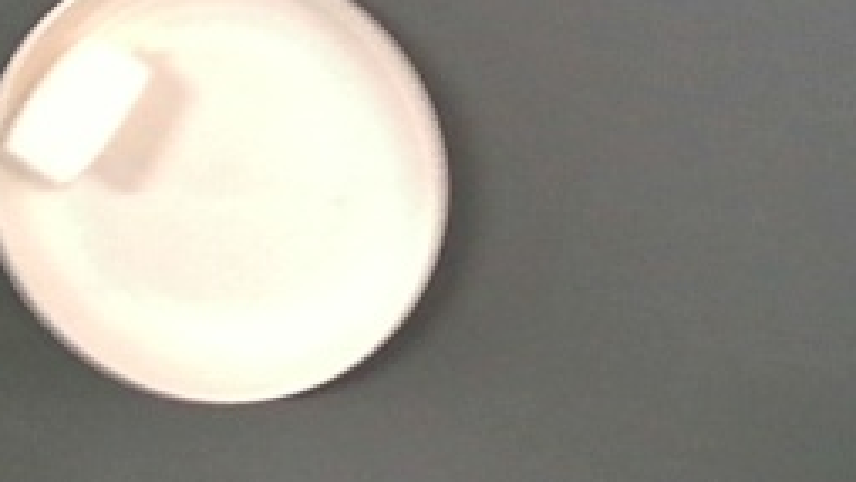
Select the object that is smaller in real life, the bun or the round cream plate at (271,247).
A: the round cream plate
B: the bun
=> B
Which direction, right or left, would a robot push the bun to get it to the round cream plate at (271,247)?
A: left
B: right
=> B
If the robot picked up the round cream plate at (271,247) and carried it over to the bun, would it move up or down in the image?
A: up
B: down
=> A
